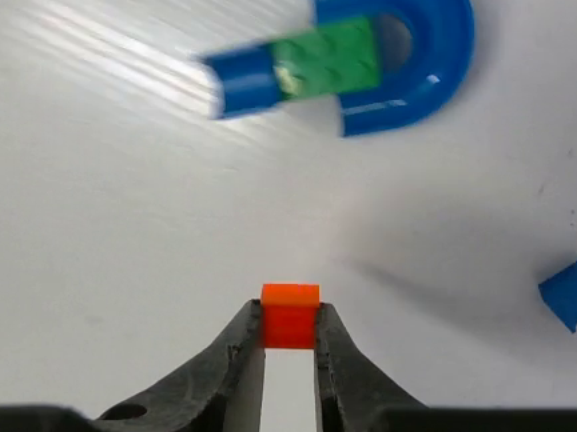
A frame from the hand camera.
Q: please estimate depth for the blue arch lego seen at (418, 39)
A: 5.2 in
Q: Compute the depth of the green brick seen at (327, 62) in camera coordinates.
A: 5.0 in
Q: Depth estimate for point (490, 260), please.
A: 6.5 in
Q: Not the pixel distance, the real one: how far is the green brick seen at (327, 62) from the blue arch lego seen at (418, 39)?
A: 1.0 in
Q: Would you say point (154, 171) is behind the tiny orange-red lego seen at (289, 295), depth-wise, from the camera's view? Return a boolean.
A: True
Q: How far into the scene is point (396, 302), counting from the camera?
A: 7.1 in
